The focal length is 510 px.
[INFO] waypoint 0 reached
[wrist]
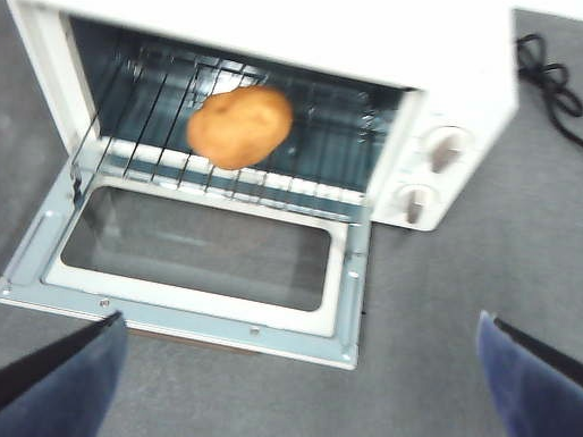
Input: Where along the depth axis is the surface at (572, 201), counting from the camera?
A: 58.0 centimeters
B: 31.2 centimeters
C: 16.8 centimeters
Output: A
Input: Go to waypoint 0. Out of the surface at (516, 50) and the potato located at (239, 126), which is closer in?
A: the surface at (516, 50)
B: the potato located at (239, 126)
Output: B
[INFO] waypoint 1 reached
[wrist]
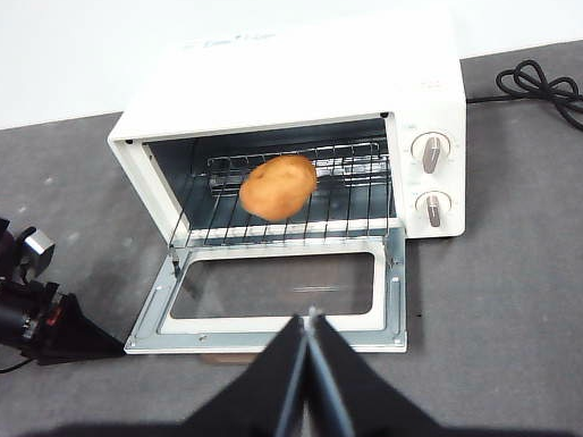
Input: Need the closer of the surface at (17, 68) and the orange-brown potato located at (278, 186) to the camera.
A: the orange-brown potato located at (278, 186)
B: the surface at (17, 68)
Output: A
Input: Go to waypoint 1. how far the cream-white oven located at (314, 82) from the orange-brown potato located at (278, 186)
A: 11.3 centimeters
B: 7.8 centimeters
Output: A
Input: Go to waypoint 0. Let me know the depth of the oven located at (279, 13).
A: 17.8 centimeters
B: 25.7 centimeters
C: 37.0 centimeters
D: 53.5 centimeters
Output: C
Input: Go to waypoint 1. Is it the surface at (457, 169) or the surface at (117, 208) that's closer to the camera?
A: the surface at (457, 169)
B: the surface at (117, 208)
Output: A
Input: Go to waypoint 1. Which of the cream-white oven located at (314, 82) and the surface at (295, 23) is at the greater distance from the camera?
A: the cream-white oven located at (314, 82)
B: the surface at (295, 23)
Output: B
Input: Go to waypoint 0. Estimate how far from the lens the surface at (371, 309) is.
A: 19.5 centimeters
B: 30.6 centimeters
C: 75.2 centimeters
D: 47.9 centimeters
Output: D
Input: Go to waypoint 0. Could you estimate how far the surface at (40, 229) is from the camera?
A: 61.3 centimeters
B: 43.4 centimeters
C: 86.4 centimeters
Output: B
